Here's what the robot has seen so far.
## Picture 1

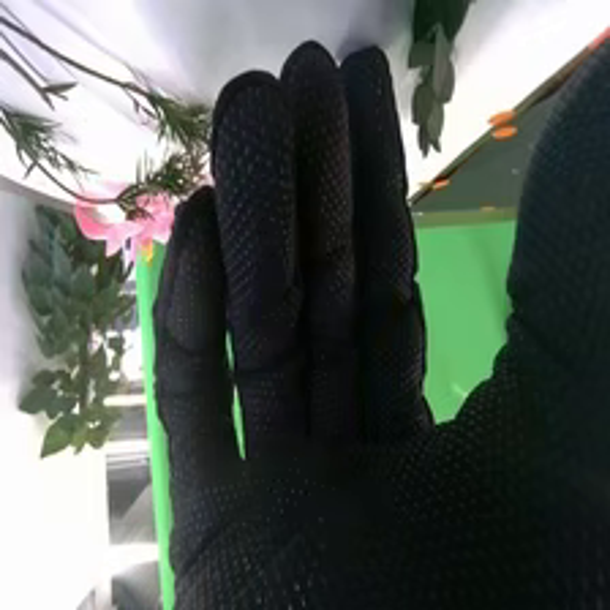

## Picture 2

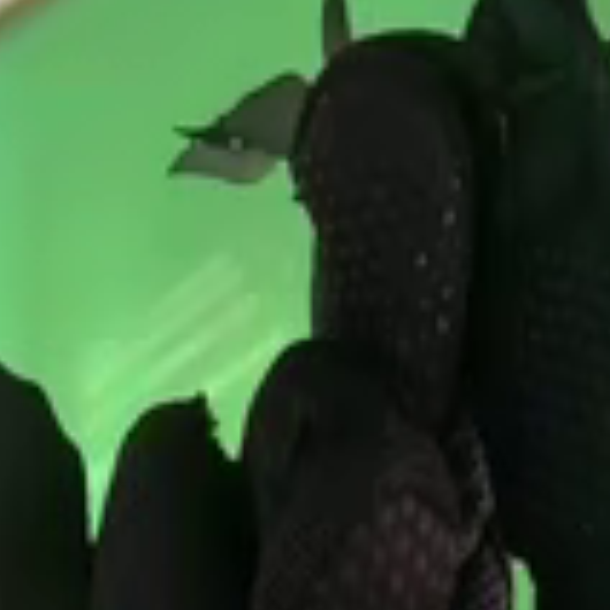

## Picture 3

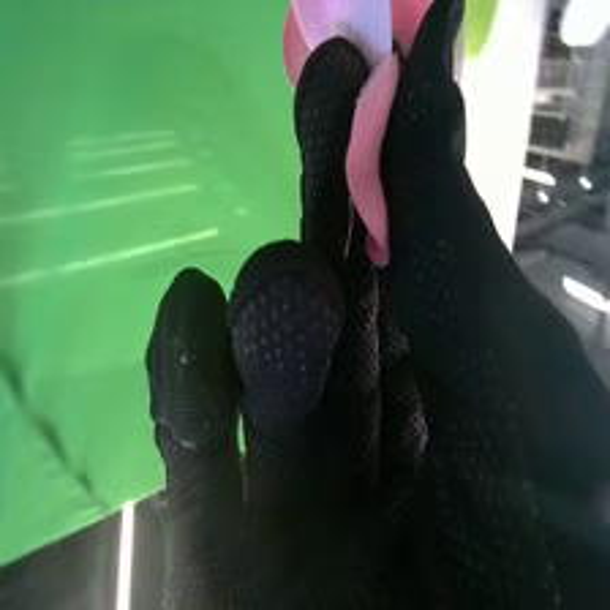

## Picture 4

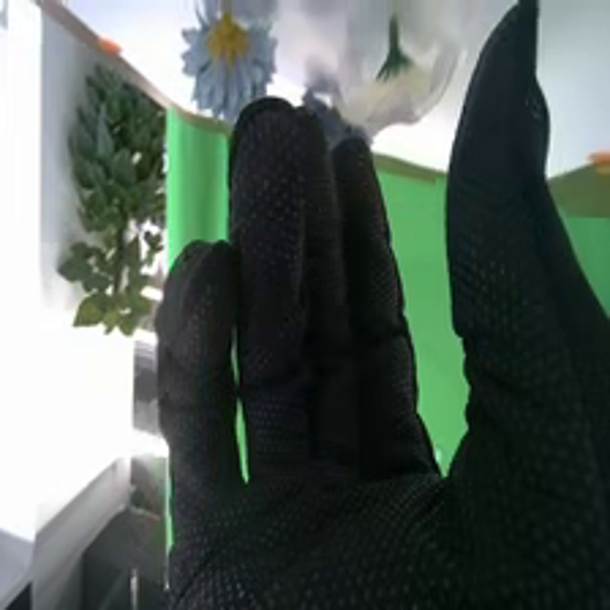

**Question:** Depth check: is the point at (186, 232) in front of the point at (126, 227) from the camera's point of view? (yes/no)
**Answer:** Yes

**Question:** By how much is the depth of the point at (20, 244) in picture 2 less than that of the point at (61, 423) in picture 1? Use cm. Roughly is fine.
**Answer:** 97 centimeters

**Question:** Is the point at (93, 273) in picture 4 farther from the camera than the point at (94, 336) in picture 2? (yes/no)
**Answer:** Yes

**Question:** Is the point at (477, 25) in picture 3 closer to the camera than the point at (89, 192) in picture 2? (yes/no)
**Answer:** No

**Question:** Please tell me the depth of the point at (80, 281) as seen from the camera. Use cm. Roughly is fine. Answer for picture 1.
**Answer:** About 206 centimeters

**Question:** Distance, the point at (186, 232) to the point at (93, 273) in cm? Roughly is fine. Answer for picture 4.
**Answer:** About 133 centimeters

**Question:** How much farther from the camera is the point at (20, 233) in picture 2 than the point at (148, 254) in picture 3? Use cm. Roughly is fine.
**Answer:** 21 centimeters

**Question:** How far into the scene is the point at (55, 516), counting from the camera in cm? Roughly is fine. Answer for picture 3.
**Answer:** About 92 centimeters

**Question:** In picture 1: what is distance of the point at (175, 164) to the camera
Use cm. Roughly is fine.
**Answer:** About 15 centimeters

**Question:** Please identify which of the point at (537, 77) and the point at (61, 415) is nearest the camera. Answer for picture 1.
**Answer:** The point at (537, 77)

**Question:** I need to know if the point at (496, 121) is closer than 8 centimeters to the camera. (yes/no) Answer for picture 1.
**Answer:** No

